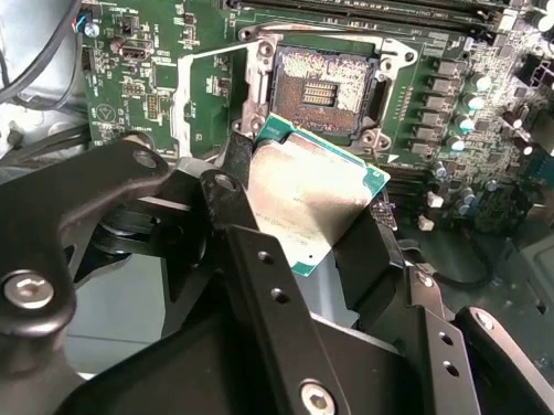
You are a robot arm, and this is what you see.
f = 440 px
depth reading for the cpu cover at (210, 100): 10.7 inches
the spot at (415, 19) behind the spot at (299, 366) (depth): 6.8 inches
straight-line distance the spot at (151, 296) to the cpu cover at (210, 100): 4.8 inches
